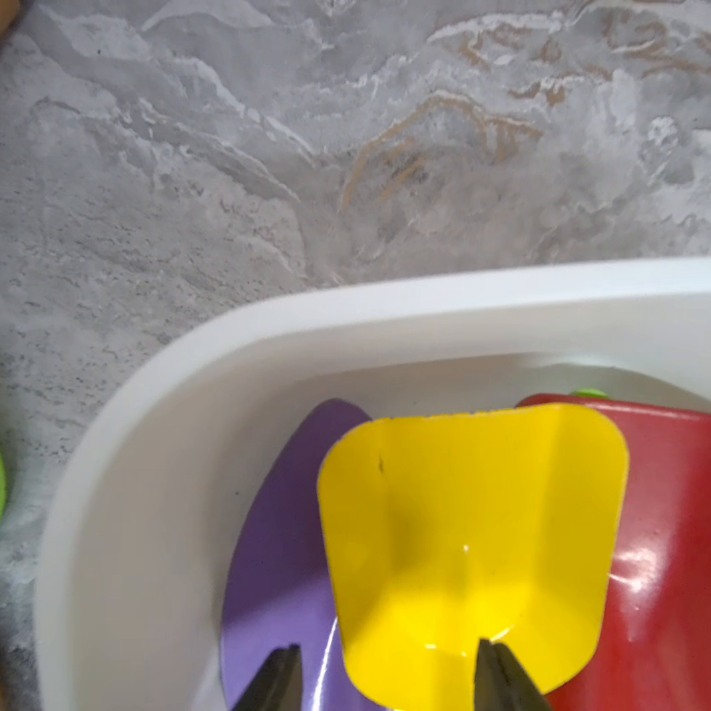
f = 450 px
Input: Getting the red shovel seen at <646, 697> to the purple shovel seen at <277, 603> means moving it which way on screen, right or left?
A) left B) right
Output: A
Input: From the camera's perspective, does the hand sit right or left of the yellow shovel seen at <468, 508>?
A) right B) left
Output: B
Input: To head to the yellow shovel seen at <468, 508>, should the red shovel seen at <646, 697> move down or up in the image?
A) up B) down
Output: A
